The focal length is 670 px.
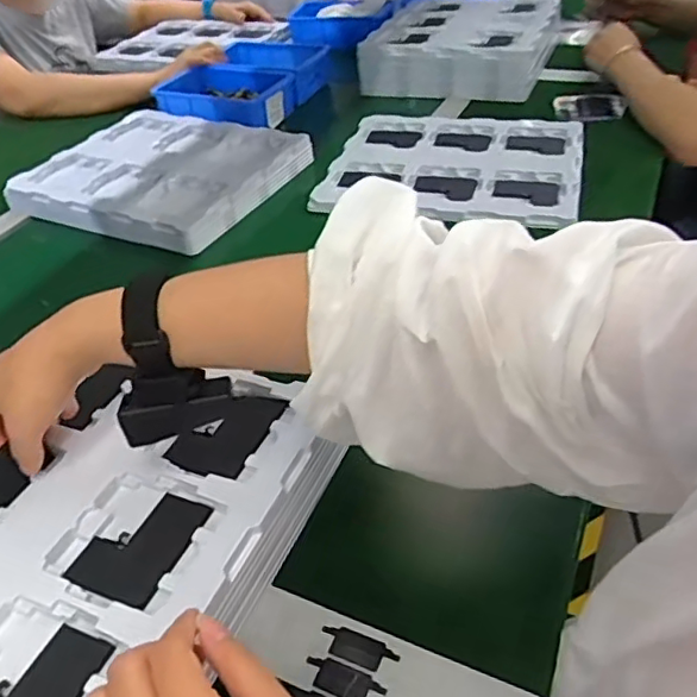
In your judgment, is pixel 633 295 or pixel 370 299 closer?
pixel 633 295

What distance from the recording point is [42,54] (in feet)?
4.389

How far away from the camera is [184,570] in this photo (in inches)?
15.93

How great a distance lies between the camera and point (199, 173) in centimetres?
87.3

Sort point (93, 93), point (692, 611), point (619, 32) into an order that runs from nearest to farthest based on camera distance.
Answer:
point (692, 611)
point (619, 32)
point (93, 93)

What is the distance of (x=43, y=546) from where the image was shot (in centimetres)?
42.6

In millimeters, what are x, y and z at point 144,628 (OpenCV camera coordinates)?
(-113, 156, 373)

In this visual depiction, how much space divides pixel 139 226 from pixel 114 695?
613 mm

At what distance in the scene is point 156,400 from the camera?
410mm

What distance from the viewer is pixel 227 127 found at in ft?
3.279

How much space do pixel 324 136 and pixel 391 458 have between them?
925mm

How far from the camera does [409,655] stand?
40.2cm

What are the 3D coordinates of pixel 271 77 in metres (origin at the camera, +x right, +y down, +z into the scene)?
(-0.129, -0.455, 1.127)

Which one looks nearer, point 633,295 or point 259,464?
point 633,295

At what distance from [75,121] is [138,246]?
42.4 cm

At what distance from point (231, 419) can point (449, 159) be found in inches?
21.63

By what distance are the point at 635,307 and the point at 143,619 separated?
0.306 metres

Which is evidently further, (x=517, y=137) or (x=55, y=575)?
(x=517, y=137)

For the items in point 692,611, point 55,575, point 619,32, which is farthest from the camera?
point 619,32

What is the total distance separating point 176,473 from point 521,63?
0.855 meters

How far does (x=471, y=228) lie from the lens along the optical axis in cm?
35.3

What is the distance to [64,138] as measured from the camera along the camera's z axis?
41.76 inches

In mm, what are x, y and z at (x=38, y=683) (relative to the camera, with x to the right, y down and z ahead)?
(-167, 181, 362)
